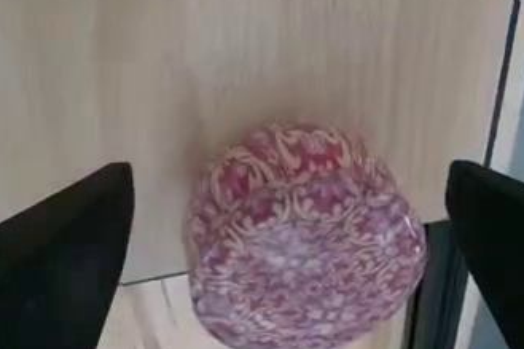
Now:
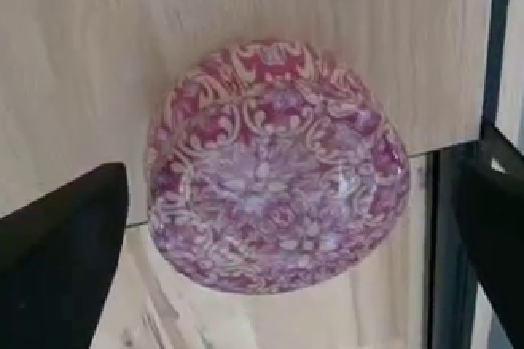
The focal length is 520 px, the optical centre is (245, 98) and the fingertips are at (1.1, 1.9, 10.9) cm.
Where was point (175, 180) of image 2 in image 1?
[224, 255]
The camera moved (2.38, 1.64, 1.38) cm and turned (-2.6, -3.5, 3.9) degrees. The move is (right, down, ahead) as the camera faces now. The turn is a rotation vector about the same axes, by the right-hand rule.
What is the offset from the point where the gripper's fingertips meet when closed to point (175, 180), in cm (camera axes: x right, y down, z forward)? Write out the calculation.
Match in image 1: (224, 255)
Lens distortion: small
Corrected for the turn = (224, 255) rotated by (2.6, 3.5, -3.9) degrees = (266, 230)
Parallax in x = 266 - 175 = 91 px
Pixels from centre = 266 - 245 = 21 px
Depth = (focal length * move right - pixels from centre * move ahead) / parallax = (520 * 2.38 - 21 * 1.38) / 91 = (1237.6 - 28.98) / 91 = 1208.62 / 91 = 13.3 cm
Right of the camera = (x - centre x) * depth / focal length = (175 - 245) * 13.3 / 520 = -1.8 cm
Down from the camera = (y - centre y) * depth / focal length = (180 - 98) * 13.3 / 520 = 2.1 cm
Offset = (right, down, depth) - fingertips = (-1.8, 2.1, 13.3) - (1.1, 1.9, 10.9) = (-2.9, 0.2, 2.4) cm
Is that point where the fingertips would close? no
